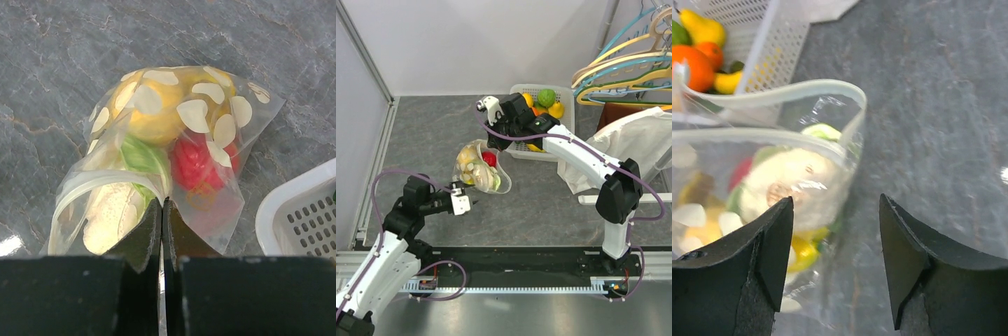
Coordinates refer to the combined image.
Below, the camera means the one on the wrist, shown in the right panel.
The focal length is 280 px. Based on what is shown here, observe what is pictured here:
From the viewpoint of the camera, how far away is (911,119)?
31.2 centimetres

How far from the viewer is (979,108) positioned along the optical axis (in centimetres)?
27.9

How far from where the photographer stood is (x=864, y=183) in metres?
0.319

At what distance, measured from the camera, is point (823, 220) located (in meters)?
0.240

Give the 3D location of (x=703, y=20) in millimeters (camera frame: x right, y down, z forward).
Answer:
(-253, -273, 502)

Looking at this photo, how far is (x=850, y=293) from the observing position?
292 mm

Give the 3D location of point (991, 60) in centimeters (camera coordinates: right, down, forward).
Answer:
(15.9, -11.3, 28.5)

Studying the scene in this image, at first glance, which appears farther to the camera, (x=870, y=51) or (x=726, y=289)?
(x=870, y=51)

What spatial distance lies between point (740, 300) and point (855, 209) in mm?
250

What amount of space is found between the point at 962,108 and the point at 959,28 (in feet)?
0.333

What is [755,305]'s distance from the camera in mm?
82

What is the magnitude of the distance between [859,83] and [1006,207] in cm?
22.6

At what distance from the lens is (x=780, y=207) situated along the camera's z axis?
12.8cm

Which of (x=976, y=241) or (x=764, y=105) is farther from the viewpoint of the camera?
(x=976, y=241)

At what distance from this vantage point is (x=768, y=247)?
0.095 metres

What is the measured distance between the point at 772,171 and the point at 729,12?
1.418ft

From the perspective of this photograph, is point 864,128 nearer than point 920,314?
No

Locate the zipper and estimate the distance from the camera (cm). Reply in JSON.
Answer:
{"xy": [786, 91], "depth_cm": 22.6}
